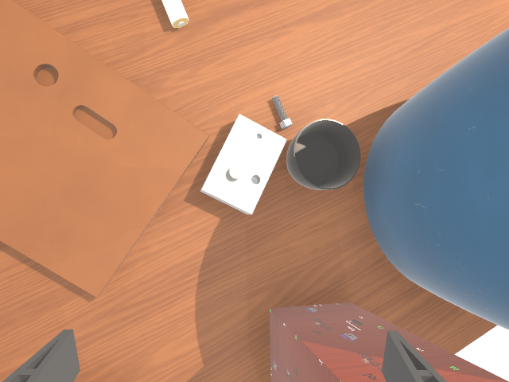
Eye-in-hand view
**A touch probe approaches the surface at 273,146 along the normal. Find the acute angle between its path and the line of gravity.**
0°

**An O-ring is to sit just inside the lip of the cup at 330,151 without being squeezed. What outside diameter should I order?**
52 mm

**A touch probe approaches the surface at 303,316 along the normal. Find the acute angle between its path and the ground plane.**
0°

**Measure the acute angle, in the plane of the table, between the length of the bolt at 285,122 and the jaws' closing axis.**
67°

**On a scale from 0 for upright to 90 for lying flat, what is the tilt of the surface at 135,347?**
90°

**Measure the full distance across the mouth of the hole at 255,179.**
7 mm

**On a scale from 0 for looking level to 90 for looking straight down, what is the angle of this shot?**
78°

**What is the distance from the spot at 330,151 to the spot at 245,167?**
78 mm

